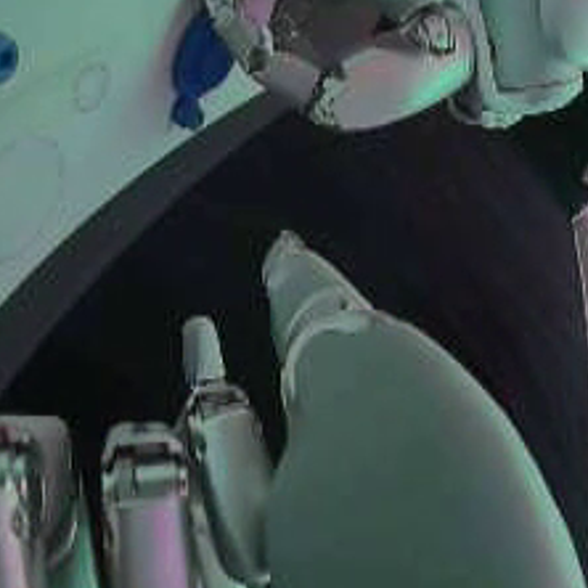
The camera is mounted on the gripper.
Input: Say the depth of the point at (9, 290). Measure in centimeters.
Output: 18.7 centimeters.
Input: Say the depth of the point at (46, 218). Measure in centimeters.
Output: 19.2 centimeters.
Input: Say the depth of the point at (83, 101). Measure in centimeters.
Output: 17.1 centimeters.
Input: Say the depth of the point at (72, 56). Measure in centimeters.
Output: 14.6 centimeters.
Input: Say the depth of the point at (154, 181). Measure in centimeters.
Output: 31.4 centimeters.
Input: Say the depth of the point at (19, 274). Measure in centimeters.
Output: 19.1 centimeters.
